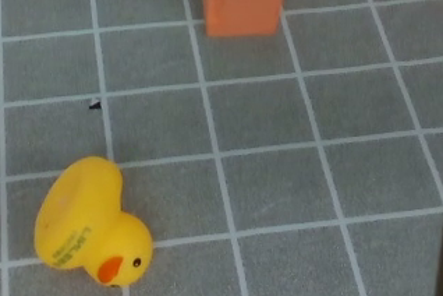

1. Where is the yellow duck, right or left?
left
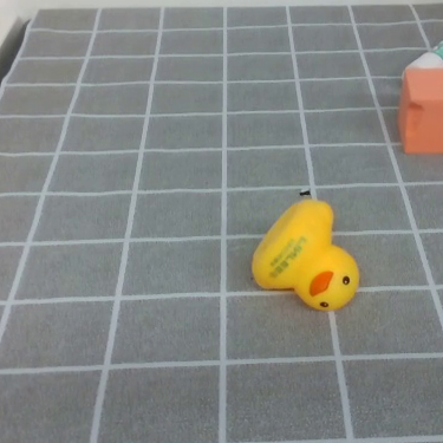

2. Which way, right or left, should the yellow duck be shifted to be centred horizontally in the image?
left
